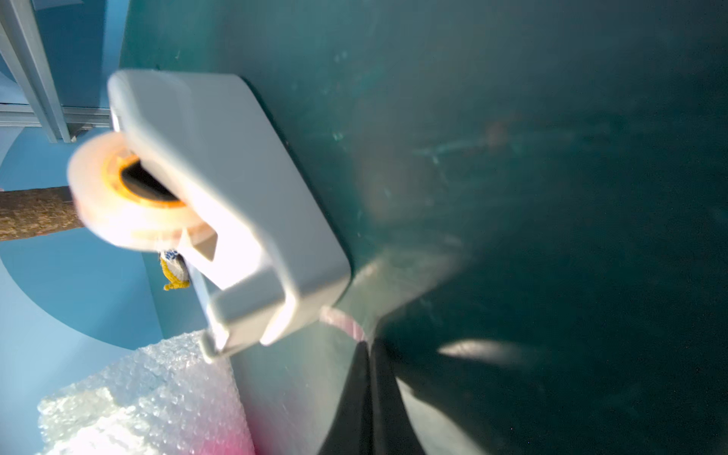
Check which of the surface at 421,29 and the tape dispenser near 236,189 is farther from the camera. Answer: The tape dispenser near 236,189
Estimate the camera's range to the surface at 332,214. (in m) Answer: 0.103 m
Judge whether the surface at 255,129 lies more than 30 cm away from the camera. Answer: No
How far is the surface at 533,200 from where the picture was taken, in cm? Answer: 5.7 cm
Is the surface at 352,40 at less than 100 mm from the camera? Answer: Yes
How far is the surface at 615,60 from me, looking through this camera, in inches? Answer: 1.8 in
